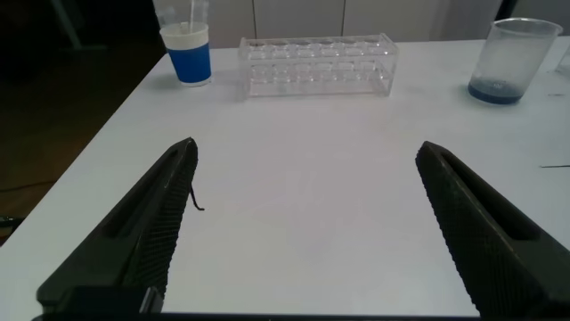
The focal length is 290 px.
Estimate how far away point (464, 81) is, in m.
0.491
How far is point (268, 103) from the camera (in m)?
0.453
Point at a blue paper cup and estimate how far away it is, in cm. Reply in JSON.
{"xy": [187, 40], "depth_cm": 44.9}
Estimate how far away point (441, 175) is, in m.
0.102
